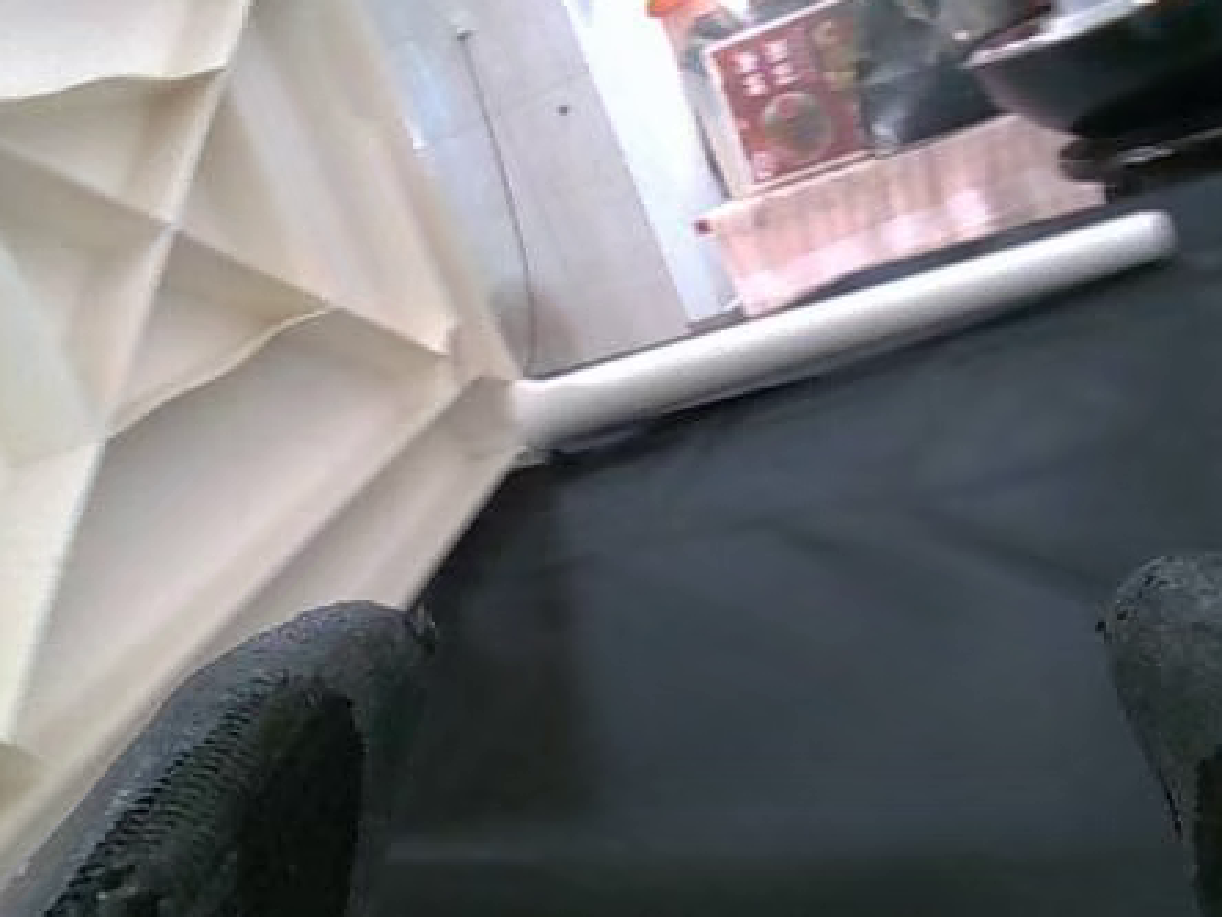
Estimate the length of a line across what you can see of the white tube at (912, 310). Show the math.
True size ≈ 36.6 cm
Edges: (515, 419), (1173, 239)
Size in the image = √((1173 − 515)² + (419 − 239)²) = 682 px
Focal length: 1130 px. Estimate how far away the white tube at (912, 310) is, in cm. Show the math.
Distance from the camera = focal length × true size / size in the image = 1130 × 36.6 / 682 = 60.6 cm
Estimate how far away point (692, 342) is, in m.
0.640
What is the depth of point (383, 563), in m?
0.481
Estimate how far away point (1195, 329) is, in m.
0.479
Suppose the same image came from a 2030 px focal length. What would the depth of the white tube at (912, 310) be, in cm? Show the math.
Distance from the camera = focal length × true size / size in the image = 2030 × 36.6 / 682 = 108.9 cm
